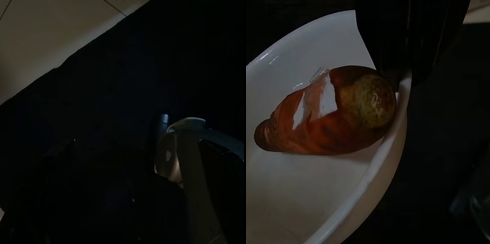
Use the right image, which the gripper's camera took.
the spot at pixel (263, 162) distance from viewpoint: 17.8 cm
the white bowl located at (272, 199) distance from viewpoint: 16.1 cm
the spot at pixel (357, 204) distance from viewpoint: 7.7 cm
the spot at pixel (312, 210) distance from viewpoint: 14.3 cm
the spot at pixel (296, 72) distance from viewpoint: 18.2 cm
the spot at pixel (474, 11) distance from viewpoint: 52.7 cm
